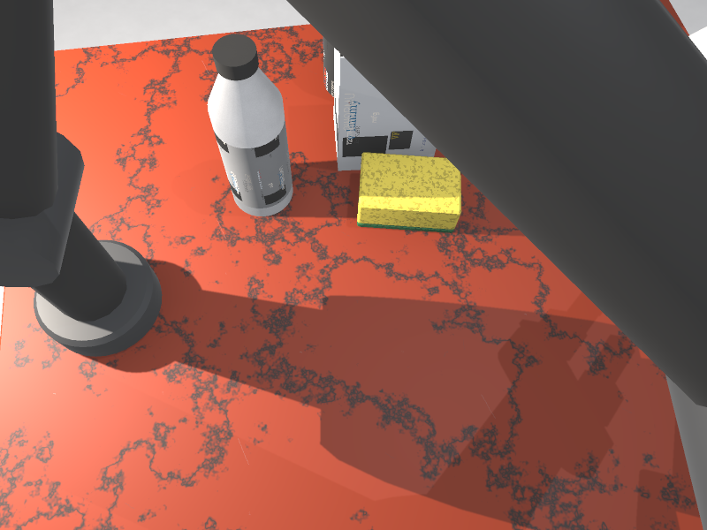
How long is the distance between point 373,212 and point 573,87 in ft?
1.305

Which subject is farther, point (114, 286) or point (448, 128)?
point (114, 286)

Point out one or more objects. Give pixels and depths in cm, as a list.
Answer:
- sponge [408, 193]: 50.1 cm

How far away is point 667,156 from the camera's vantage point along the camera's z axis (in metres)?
0.111

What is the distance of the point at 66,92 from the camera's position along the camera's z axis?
1.916 ft

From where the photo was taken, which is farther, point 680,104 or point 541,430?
point 541,430

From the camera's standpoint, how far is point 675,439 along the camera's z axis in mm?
456

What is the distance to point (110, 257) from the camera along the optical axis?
0.429m

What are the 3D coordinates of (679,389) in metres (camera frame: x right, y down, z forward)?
(0.097, 0.037, 0.167)

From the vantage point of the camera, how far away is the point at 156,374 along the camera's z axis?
46.4 cm

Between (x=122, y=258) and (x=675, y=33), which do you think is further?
(x=122, y=258)

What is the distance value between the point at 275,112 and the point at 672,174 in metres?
0.347

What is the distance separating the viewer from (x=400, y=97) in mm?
122

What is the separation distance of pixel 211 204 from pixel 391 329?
0.682 feet

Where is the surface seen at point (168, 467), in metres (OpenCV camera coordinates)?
(-0.143, 0.156, 0.434)

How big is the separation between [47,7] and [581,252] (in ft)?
0.668

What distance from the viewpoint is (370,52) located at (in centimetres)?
11.5

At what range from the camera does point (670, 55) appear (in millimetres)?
110
